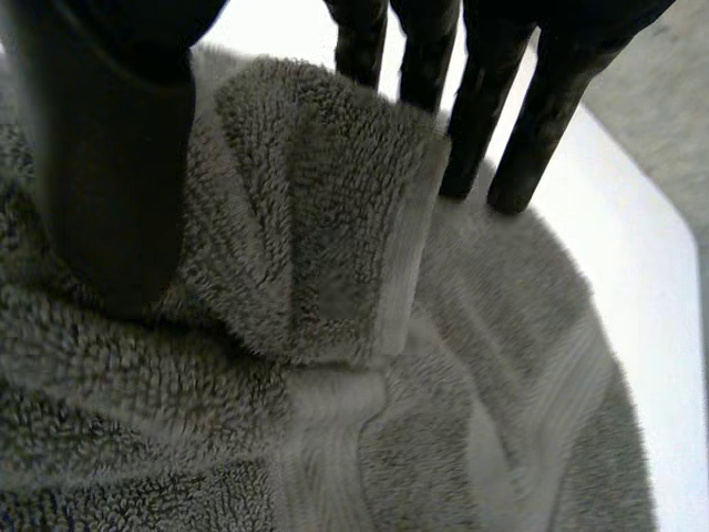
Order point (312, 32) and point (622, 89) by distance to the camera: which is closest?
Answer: Point (312, 32)
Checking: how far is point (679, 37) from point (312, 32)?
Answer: Roughly 17.2 inches
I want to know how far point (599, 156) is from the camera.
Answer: Roughly 20.6 inches
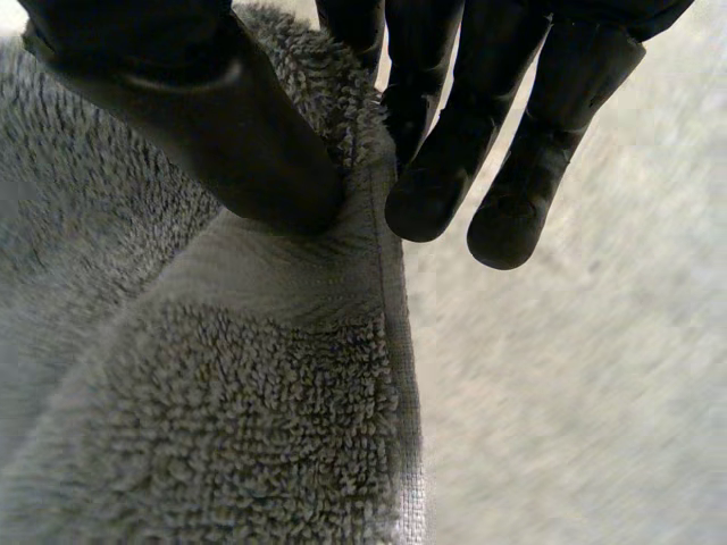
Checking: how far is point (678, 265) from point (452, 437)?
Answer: Roughly 15.2 inches
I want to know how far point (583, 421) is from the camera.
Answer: Roughly 23.6 inches
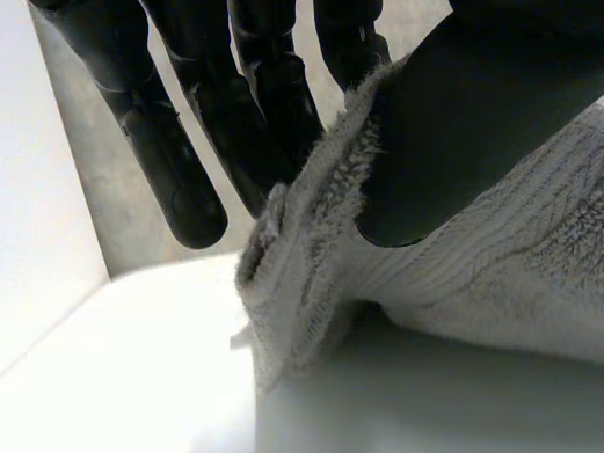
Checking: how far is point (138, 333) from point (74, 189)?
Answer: Roughly 10.5 inches
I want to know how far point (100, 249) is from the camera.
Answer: Roughly 25.8 inches
